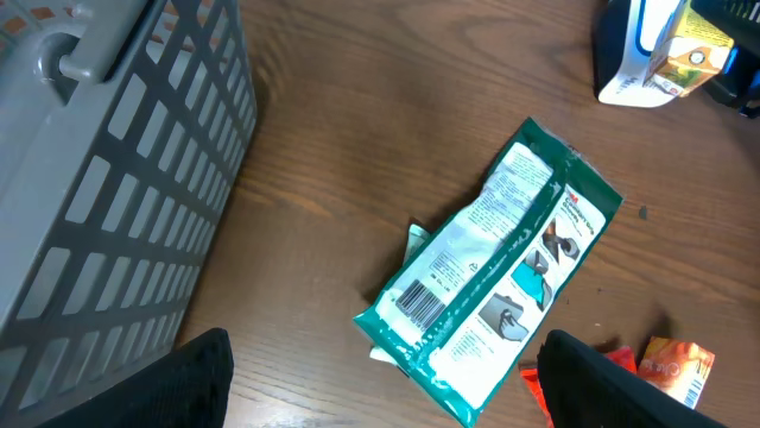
Looking at this frame, should the TCP go left to align with the orange packet located at (677, 363)?
=> No
How far left or right should I steer the arm to line up with the barcode located at (418, 302), in millimetres?
=> Maybe 32 millimeters to the right.
What is the forward (approach-axis) distance from the jaw tips to the orange packet located at (677, 363), in millimetres?
=> Approximately 182 millimeters.
